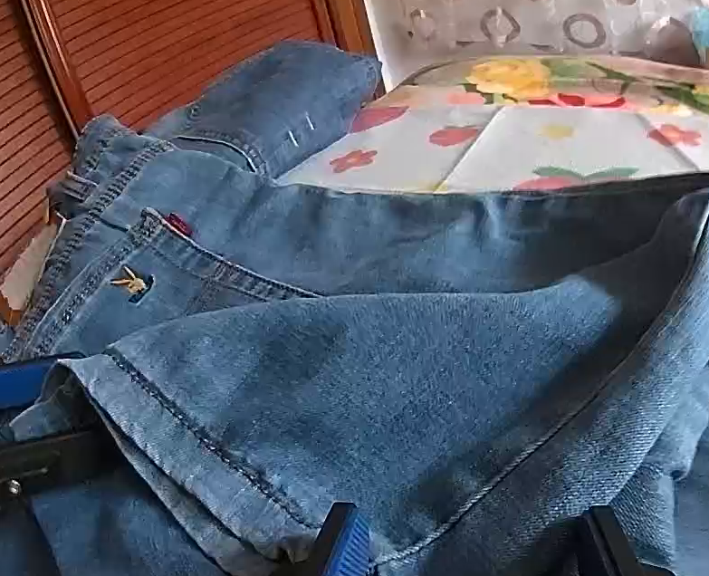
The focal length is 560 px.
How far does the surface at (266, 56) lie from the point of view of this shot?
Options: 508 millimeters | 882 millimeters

508 millimeters

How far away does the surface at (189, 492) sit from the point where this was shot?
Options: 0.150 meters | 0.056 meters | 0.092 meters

0.150 meters

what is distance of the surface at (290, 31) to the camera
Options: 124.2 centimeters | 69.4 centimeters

124.2 centimeters

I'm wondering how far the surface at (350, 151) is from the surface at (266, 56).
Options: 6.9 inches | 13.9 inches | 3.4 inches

6.9 inches

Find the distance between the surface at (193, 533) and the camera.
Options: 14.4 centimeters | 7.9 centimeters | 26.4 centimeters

14.4 centimeters

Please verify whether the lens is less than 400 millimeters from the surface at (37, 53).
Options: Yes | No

No

